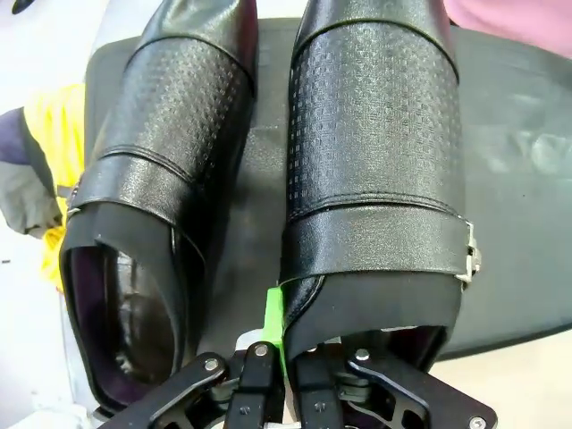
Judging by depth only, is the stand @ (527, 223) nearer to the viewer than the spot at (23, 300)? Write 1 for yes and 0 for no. 1
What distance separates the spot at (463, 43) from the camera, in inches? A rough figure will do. 7
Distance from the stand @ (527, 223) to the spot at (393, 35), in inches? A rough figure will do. 8
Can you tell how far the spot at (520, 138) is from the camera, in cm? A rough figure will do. 19
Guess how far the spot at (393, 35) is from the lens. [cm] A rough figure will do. 11
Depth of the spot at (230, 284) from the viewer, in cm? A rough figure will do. 22
